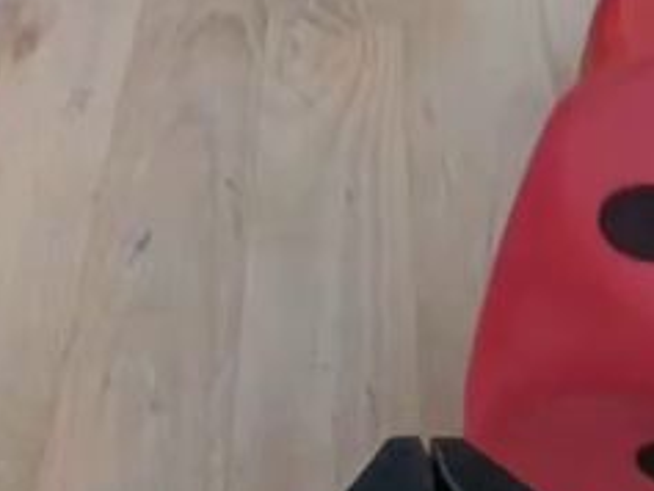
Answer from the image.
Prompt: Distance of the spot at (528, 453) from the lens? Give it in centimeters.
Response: 15.2

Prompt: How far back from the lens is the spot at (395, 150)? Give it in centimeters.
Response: 27.1

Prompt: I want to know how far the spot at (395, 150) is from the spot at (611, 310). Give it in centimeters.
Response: 14.5

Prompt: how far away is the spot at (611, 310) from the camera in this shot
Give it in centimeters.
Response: 13.3

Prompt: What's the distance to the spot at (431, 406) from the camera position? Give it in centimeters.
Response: 21.4

